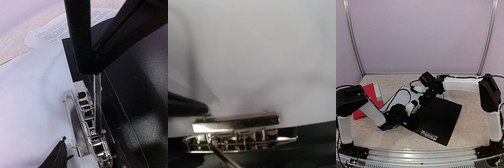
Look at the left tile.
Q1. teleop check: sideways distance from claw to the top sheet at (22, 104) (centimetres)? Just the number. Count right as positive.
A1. -8.7

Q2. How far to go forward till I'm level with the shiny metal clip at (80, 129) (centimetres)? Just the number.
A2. 1.6

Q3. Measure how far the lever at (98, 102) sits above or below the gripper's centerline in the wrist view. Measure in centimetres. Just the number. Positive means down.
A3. -3.3

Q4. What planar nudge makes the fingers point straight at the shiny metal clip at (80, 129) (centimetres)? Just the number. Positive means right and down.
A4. -0.9, -0.3

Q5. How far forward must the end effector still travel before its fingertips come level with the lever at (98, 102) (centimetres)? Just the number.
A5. 1.7

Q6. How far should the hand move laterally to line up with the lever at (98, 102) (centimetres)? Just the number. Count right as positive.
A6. 0.6

